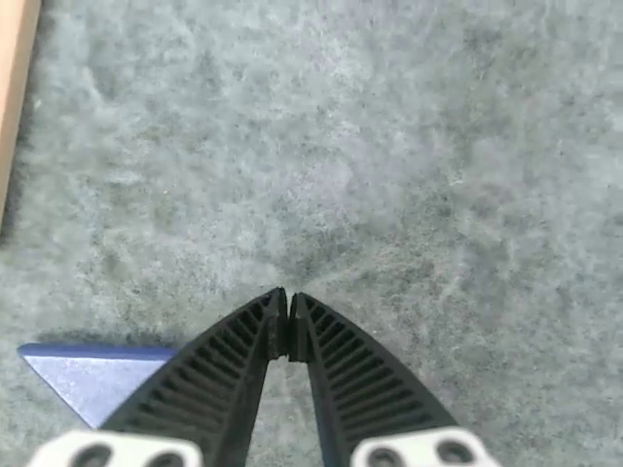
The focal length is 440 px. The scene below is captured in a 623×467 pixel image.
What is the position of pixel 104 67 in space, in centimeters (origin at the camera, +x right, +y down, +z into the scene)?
(-6.8, -5.3, 13.9)

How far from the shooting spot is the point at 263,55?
0.15m

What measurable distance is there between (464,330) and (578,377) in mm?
48

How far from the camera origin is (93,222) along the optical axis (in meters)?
0.14

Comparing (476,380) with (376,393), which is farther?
(476,380)

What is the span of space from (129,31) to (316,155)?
7.1 centimetres

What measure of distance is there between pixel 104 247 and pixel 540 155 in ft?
0.50

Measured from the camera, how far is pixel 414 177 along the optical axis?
0.503 feet

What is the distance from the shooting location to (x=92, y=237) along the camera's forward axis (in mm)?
139

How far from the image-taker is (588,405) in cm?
16.2

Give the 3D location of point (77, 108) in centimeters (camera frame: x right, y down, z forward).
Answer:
(-7.6, -3.9, 13.8)

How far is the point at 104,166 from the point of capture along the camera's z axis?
0.14 metres

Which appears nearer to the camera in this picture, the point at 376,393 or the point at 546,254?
the point at 376,393

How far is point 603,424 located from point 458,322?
69mm

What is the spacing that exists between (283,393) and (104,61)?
0.399ft

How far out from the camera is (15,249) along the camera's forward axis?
0.447 ft

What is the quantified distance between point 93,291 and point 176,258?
27mm

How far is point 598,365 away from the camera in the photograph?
0.16m

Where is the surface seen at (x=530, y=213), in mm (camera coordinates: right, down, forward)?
(75, -7, 158)

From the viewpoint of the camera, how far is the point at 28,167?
137 millimetres

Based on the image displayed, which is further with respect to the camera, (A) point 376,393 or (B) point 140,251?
(B) point 140,251
